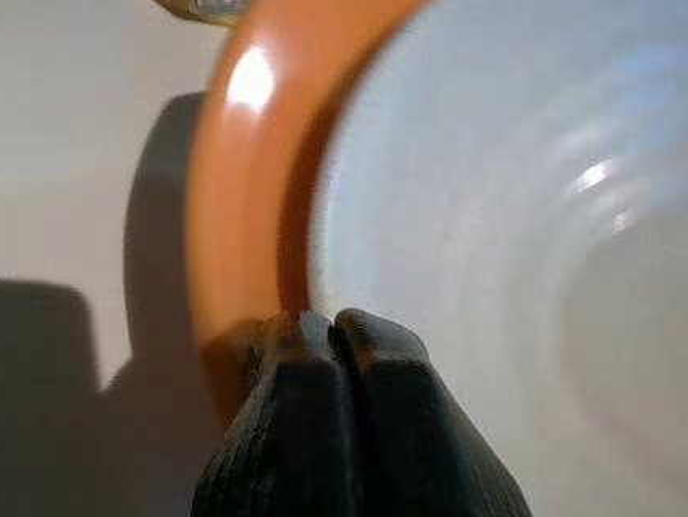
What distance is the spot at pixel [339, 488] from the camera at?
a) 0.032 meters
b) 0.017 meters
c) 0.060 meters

c) 0.060 meters

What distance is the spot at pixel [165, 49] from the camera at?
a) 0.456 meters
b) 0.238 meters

b) 0.238 meters

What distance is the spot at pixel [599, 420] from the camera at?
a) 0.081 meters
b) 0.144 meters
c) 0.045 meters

b) 0.144 meters

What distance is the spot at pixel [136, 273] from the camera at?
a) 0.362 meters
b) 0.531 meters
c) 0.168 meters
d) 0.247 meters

c) 0.168 meters

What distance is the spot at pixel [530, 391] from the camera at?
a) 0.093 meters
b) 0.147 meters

b) 0.147 meters

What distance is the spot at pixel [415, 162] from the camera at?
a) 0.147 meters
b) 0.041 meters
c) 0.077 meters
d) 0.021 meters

a) 0.147 meters

